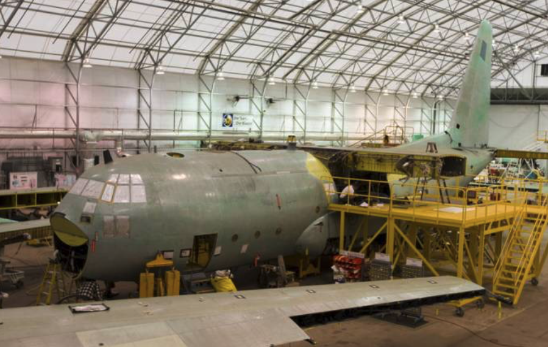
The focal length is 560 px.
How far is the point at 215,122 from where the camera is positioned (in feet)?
163

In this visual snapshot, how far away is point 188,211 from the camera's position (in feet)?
59.6

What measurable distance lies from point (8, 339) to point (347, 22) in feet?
141

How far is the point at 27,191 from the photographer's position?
31234mm

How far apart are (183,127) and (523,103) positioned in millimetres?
46052

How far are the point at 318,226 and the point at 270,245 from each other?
2598mm

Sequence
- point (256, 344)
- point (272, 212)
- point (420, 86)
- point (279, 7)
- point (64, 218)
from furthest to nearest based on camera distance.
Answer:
point (420, 86)
point (279, 7)
point (272, 212)
point (64, 218)
point (256, 344)

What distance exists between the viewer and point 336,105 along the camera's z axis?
62.0 metres

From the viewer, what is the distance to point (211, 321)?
11.8 metres

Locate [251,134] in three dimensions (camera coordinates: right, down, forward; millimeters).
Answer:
(-2037, -3495, 50688)

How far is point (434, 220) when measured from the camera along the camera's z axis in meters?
20.9

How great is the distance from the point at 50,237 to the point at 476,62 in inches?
929

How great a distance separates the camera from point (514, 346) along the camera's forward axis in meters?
17.3

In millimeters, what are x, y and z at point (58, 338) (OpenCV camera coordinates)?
(-3866, 2974, 10086)

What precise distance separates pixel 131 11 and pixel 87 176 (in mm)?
23080

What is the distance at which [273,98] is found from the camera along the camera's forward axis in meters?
54.8

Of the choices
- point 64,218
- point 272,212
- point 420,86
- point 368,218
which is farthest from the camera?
point 420,86

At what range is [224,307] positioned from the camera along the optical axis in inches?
506

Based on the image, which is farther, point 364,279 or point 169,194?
point 364,279

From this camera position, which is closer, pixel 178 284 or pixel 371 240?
pixel 178 284

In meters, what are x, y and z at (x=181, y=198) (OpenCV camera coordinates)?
(-2.98, 0.82, 18.20)

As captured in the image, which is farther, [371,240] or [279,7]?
[279,7]

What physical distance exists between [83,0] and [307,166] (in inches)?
811
